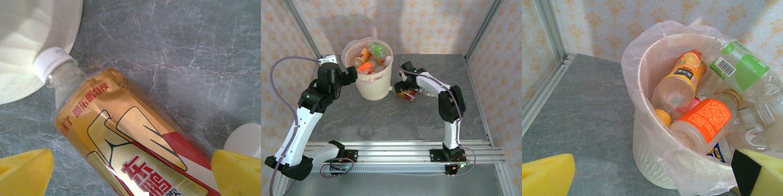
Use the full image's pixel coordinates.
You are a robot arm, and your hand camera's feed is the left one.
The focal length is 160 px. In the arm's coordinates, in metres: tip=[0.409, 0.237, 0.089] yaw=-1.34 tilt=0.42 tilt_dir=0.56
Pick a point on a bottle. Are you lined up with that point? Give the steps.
Bottle: pixel (130, 138)
Where the gripper would land: (133, 154)
Offset right in the image ≈ -0.002 m
Offset up in the image ≈ 0.010 m
Image right, in the arm's axes = (cos(yaw), sin(yaw)) = (cos(-1.34), sin(-1.34)) = (0.229, -0.973)
Image up, in the arm's axes = (-sin(yaw), cos(yaw)) = (0.973, 0.229)
Move = offset right × image right + offset up × image up = -0.002 × (0.229, -0.973) + 0.010 × (0.973, 0.229) = (0.009, 0.004) m
Goal = tip + move = (0.409, 0.237) + (0.009, 0.004) = (0.418, 0.241) m
Distance to move = √(0.009² + 0.004²) = 0.010 m
Lined up (within 0.02 m)? 0.010 < 0.02, so yes
